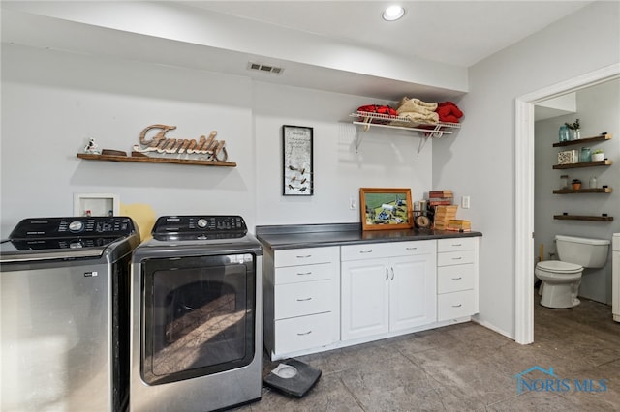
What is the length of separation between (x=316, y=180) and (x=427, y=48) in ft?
4.94

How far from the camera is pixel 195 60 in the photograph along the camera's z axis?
217 centimetres

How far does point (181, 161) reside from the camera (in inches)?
86.0

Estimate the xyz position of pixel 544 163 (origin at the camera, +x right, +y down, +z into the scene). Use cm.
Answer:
(319, -57, 383)

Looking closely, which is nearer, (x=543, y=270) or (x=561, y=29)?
(x=561, y=29)

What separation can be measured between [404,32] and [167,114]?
1985 mm

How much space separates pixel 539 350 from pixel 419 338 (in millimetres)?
881

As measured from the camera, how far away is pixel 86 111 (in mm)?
2062

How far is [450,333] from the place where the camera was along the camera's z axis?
99.6 inches

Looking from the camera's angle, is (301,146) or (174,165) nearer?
(174,165)

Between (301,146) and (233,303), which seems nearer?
(233,303)

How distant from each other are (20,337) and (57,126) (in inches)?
56.7

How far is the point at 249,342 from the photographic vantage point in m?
1.68

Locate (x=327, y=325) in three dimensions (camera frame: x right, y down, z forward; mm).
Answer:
(137, 917, 2160)

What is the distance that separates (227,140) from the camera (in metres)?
2.40

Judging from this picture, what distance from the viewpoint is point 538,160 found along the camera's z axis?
3.92 metres

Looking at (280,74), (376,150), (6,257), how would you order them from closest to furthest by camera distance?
1. (6,257)
2. (280,74)
3. (376,150)

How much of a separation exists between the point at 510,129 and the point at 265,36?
216 centimetres

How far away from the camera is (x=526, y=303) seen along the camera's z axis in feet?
7.68

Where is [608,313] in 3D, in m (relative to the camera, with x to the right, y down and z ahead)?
(3.13, 1.13, 2.95)

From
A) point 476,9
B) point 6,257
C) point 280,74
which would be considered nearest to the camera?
point 6,257

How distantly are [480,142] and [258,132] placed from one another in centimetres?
211

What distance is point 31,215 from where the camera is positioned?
194 cm
